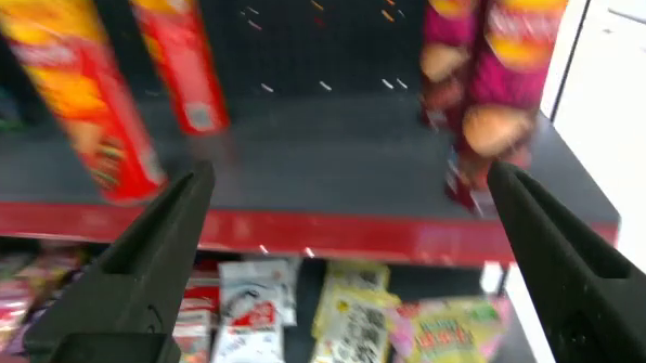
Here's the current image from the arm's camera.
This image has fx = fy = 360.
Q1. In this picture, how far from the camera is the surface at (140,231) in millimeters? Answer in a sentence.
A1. The scene depth at the surface at (140,231) is 92 millimetres.

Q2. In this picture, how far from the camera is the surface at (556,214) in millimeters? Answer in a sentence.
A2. The scene depth at the surface at (556,214) is 97 millimetres.

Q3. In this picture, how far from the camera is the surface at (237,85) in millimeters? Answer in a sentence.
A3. The scene depth at the surface at (237,85) is 607 millimetres.

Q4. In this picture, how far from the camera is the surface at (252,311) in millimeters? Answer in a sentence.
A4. The scene depth at the surface at (252,311) is 694 millimetres.

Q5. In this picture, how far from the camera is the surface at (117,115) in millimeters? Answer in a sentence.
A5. The scene depth at the surface at (117,115) is 333 millimetres.

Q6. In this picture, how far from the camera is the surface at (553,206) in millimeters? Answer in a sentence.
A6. The scene depth at the surface at (553,206) is 99 millimetres.

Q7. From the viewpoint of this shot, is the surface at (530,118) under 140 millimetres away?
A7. No

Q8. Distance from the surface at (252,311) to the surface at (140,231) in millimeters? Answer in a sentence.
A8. The Euclidean distance from the surface at (140,231) to the surface at (252,311) measures 655 millimetres.

